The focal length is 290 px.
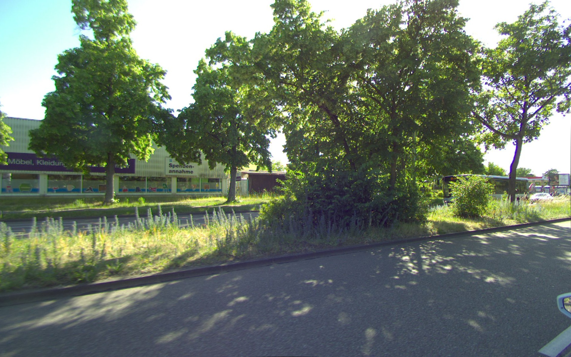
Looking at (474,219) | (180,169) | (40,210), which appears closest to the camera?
(474,219)

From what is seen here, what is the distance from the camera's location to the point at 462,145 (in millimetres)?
47313

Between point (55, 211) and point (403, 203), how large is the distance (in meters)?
19.0

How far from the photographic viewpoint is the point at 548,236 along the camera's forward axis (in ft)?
29.1

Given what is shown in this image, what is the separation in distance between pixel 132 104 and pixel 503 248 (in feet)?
69.7

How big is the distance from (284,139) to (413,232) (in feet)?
80.7

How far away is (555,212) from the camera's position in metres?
14.8

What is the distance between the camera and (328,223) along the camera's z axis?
804 centimetres

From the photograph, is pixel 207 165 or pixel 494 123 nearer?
pixel 494 123

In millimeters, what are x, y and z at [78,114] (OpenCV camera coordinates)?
(-13066, -3989, 18320)

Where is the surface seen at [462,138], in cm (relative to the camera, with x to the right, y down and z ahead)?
(2723, -624, 4552)

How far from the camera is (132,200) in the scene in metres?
26.6

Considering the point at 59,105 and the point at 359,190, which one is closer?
the point at 359,190

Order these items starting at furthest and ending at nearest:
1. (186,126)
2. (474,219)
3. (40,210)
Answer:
(186,126)
(40,210)
(474,219)

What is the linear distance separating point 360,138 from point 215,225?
5.28m

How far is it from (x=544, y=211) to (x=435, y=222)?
30.9ft

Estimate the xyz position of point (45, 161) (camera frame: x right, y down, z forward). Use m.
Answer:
(-22.30, -1.72, 26.90)

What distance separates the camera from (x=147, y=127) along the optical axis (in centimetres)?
2069

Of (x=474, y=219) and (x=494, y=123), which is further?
(x=494, y=123)

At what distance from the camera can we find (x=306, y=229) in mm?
6983

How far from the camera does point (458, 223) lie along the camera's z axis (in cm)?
979

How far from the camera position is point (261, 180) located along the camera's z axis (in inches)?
1544

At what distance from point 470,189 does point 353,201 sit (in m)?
8.63
